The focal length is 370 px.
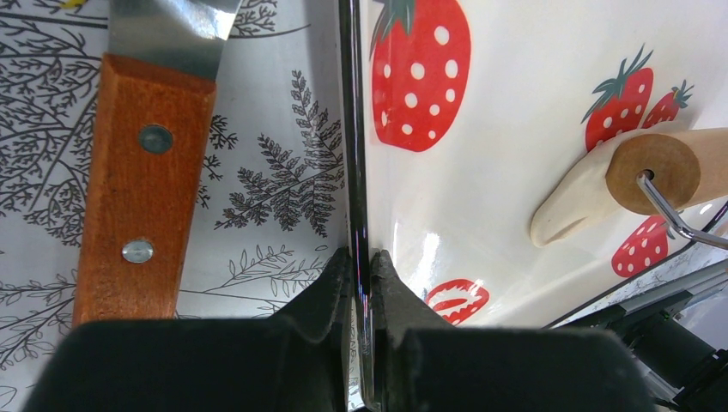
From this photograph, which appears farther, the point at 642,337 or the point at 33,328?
the point at 642,337

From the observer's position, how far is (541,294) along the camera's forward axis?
25.6 cm

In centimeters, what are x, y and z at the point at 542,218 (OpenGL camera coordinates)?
(9.4, -0.5, -19.6)

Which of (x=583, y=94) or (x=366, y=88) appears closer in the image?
(x=366, y=88)

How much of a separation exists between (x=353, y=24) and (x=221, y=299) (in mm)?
102

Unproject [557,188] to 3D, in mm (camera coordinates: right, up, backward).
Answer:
(100, 11, -192)

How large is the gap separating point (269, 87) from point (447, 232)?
0.103 meters

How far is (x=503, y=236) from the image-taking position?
19.4cm

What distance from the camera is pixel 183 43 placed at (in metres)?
0.082

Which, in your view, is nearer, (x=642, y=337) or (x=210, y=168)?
(x=210, y=168)

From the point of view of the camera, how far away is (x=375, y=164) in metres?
0.131

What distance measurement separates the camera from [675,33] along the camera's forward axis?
0.560 ft

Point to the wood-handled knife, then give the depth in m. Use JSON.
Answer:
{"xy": [142, 189], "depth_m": 0.087}

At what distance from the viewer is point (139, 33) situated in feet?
0.254

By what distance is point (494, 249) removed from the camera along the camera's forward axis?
7.75 inches

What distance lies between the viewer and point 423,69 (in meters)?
0.120

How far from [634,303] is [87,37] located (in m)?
0.501

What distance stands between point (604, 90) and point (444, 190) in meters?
0.093

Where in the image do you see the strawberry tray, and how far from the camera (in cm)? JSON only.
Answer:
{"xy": [515, 129], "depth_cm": 15.5}
